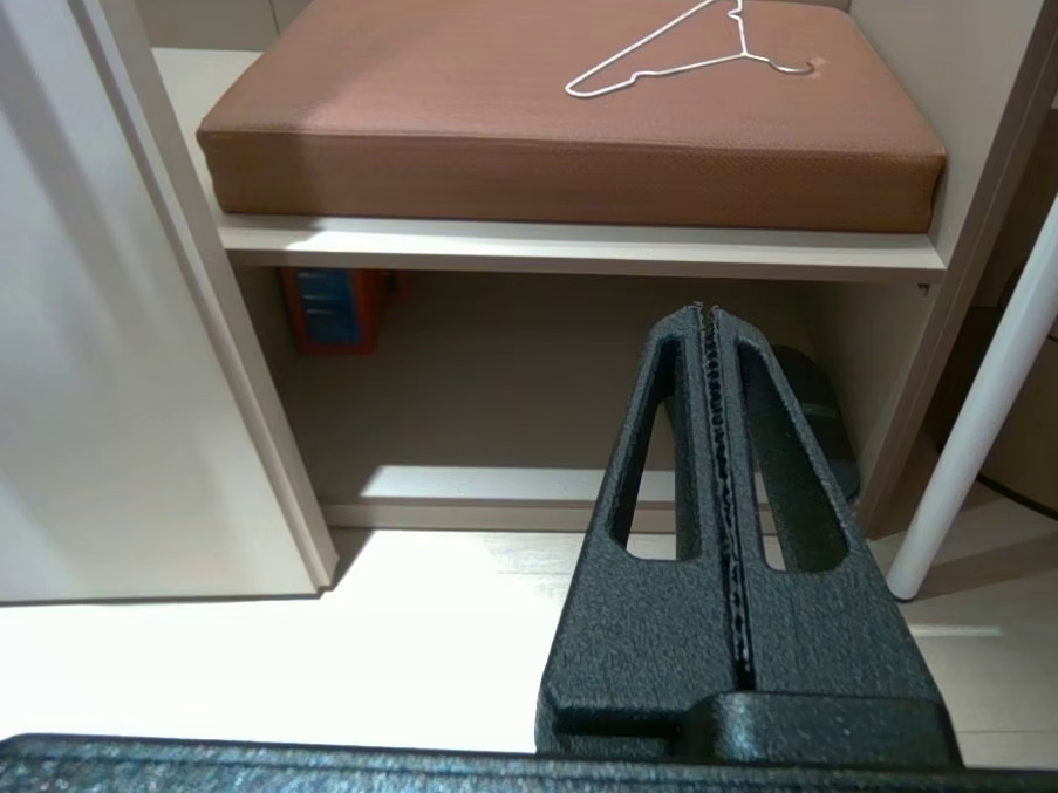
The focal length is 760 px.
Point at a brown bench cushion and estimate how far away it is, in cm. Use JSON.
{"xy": [534, 125], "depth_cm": 70.3}
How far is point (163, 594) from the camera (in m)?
0.882
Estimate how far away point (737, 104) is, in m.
0.754
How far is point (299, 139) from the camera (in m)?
0.691
